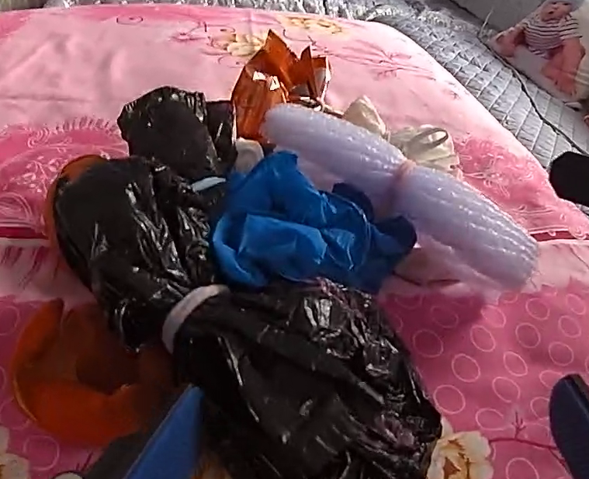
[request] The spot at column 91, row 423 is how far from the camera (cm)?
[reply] 13.8 centimetres
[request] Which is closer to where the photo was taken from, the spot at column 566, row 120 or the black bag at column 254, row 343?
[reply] the black bag at column 254, row 343
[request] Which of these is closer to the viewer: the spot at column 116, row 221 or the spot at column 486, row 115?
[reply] the spot at column 116, row 221
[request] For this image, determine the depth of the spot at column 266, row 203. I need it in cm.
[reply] 17.6 centimetres
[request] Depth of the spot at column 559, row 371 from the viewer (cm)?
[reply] 20.4 centimetres
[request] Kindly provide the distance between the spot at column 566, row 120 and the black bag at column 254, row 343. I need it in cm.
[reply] 109.2 centimetres
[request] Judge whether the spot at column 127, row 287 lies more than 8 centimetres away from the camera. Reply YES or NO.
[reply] YES
